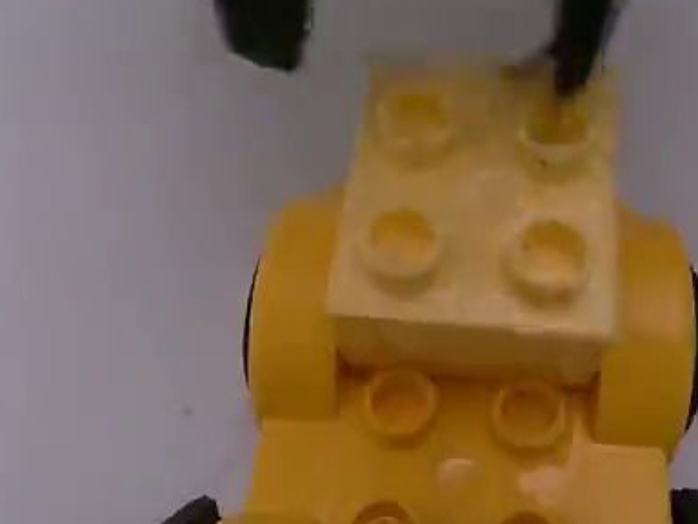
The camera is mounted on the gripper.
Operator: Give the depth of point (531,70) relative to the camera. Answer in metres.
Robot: Close to 0.09 metres.
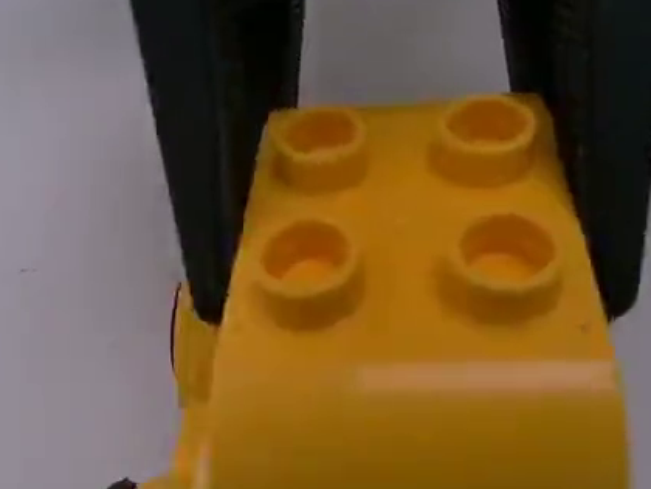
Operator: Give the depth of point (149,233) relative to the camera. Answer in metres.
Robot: Close to 0.15 metres.
